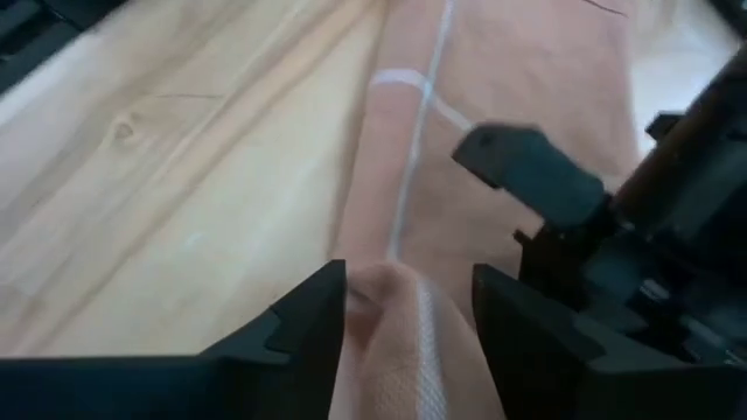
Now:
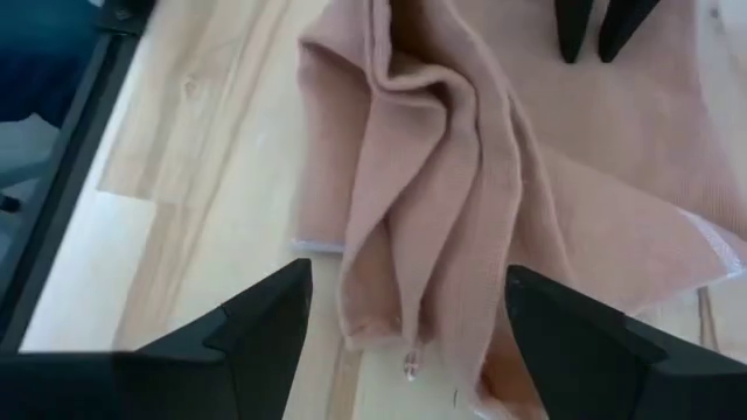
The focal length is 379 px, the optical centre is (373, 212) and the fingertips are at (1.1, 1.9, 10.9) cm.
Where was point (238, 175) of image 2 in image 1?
[142, 278]
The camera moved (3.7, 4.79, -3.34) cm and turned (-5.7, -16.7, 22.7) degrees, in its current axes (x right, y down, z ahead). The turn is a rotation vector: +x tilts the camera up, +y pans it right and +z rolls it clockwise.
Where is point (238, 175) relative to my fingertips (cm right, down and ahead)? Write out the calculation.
In image 1: (142, 278)
Lens distortion: small
With the camera's turn undone = (142, 278) rotated by (5.7, 16.7, -22.7) degrees = (304, 289)
Shift in y = 289 - 175 = 114 px
Pixels from centre = 289 - 212 = 77 px
Depth = (focal length * move down - pixels from centre * move ahead) / shift = (379 * 4.79 - 77 * (-3.34)) / 114 = (1815.41 - (-257.18)) / 114 = 2072.59 / 114 = 18.2 cm
Right of the camera = (x - centre x) * depth / focal length = (238 - 373) * 18.2 / 379 = -6.5 cm
Down from the camera = (y - centre y) * depth / focal length = (175 - 212) * 18.2 / 379 = -1.8 cm
Offset = (right, down, depth) - fingertips = (-6.5, -1.8, 18.2) - (1.1, 1.9, 10.9) = (-7.6, -3.7, 7.3) cm
Is that point where the fingertips would close? no
